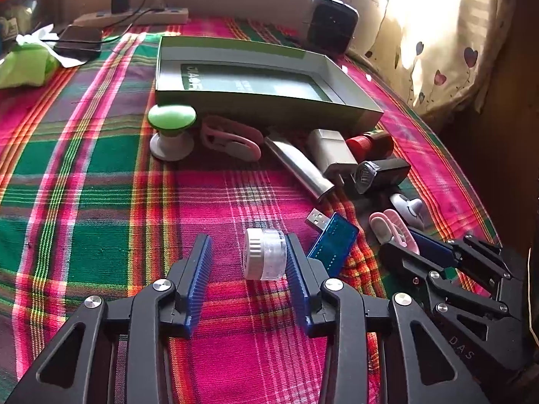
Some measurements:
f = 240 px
Q1. Whats the length of the pink clip at (236, 139)
Options: 14.9 centimeters | 8.2 centimeters | 4.5 centimeters
A1. 4.5 centimeters

Q2. Which one is less deep in the scene, the pink clip at (236, 139) or the green round lid?
Options: the pink clip | the green round lid
A2. the green round lid

